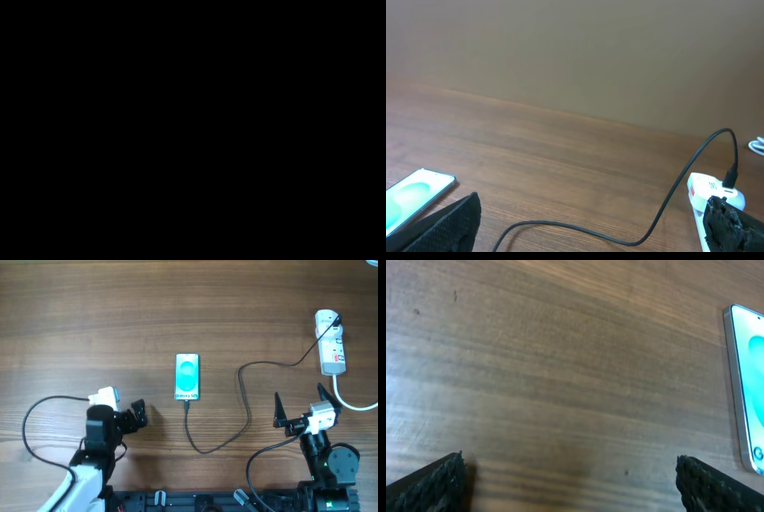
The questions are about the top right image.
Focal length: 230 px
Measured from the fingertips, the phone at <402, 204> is 0.33 meters away.
